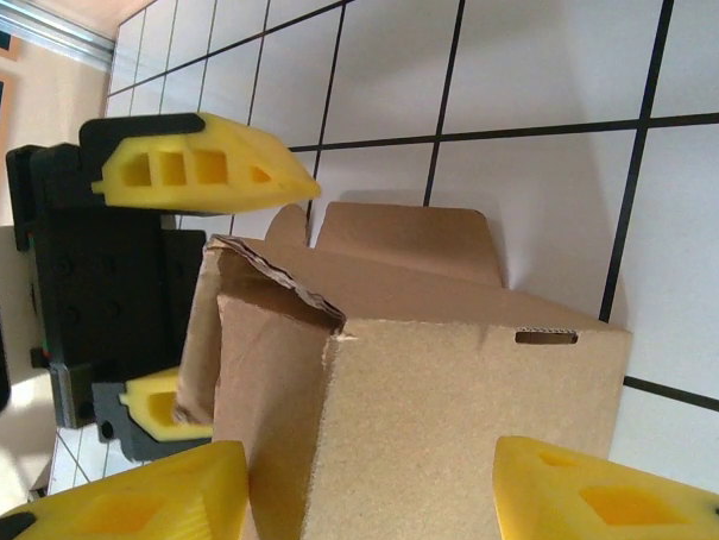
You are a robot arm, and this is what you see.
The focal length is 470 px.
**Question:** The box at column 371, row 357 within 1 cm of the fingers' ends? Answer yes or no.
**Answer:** No

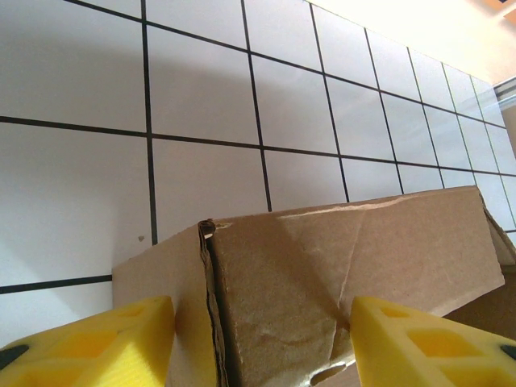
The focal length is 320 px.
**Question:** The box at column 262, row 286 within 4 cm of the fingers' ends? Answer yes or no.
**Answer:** Yes

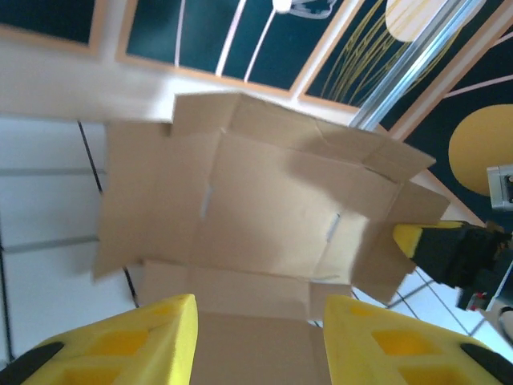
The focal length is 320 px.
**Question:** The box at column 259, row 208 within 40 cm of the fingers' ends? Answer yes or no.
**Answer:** Yes

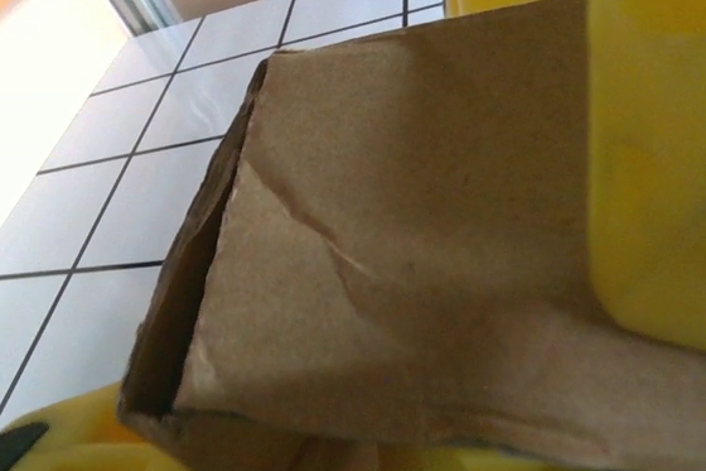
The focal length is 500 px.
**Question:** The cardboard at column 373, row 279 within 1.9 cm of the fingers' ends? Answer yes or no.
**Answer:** No

